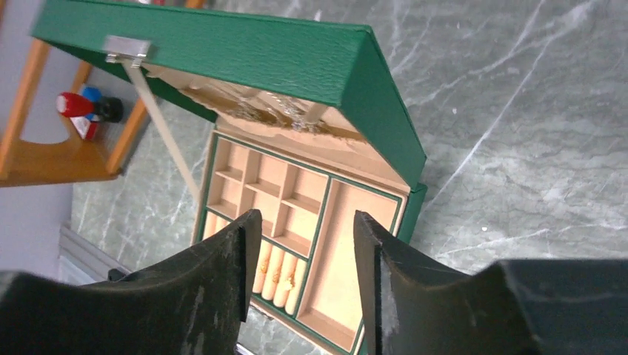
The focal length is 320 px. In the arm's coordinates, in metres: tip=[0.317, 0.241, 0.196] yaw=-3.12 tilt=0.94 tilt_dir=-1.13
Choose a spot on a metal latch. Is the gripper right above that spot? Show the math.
Metal latch: pixel (123, 48)
Where the gripper would land: (392, 193)
Offset right in the image ≈ -0.076 m
Offset up in the image ≈ 0.079 m
Image right, in the arm's axes = (cos(yaw), sin(yaw)) = (cos(-3.12), sin(-3.12)) = (-1.000, -0.022)
Image up, in the arm's axes = (-sin(yaw), cos(yaw)) = (0.022, -1.000)
Move = offset right × image right + offset up × image up = -0.076 × (-1.000, -0.022) + 0.079 × (0.022, -1.000) = (0.078, -0.077) m
Target = tip + move = (0.317, 0.241) + (0.078, -0.077) = (0.395, 0.164) m
Length of the move = √(0.078² + (-0.077)²) = 0.110 m
Lined up (within 0.02 m)? 0.110 ≥ 0.02, so no
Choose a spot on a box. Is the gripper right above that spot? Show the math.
Box: pixel (317, 155)
Where the gripper would land: (392, 193)
Offset right in the image ≈ -0.071 m
Offset up in the image ≈ 0.032 m
Image right, in the arm's axes = (cos(yaw), sin(yaw)) = (cos(-3.12), sin(-3.12)) = (-1.000, -0.022)
Image up, in the arm's axes = (-sin(yaw), cos(yaw)) = (0.022, -1.000)
Move = offset right × image right + offset up × image up = -0.071 × (-1.000, -0.022) + 0.032 × (0.022, -1.000) = (0.072, -0.030) m
Target = tip + move = (0.317, 0.241) + (0.072, -0.030) = (0.389, 0.211) m
Length of the move = √(0.072² + (-0.030)²) = 0.078 m
Lined up (within 0.02 m)? 0.078 ≥ 0.02, so no
